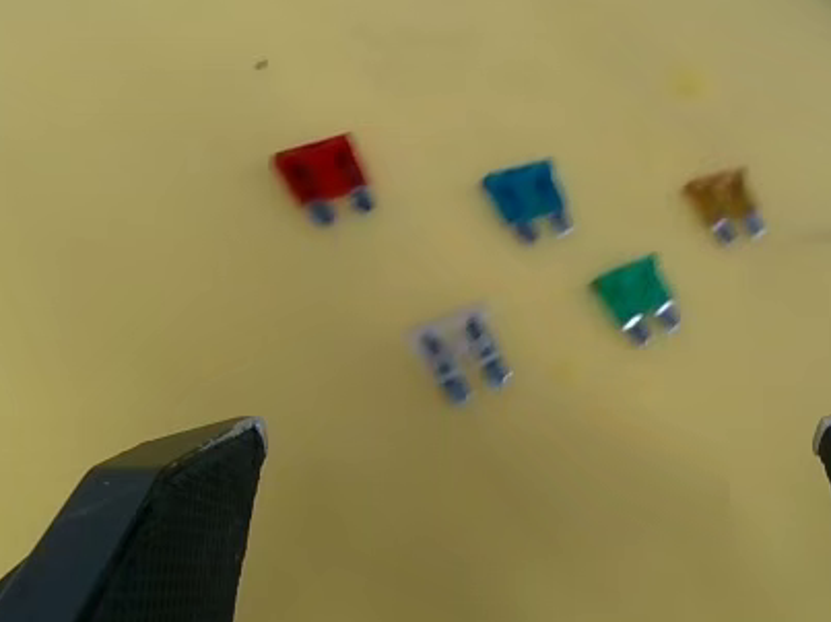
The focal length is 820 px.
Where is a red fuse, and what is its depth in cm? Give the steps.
Location: (322, 171)
Endpoints: (311, 143), (334, 214)
Size in the image = √((334 - 311)² + (214 - 143)²) = 75 px
Physical size ≈ 1.7 cm
Depth = focal length · physical size / size in the image = 820 · 1.7 / 75 = 18.6 cm
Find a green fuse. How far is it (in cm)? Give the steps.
Location: (634, 291)
Endpoints: (621, 267), (651, 330)
Size in the image = √((651 - 621)² + (330 - 267)²) = 70 px
Physical size ≈ 1.7 cm
Depth = focal length · physical size / size in the image = 820 · 1.7 / 70 = 19.9 cm
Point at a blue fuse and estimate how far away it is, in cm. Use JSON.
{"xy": [522, 192], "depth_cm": 19.5}
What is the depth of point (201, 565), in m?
0.08
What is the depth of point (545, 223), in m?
0.19
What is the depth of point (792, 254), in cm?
21.4
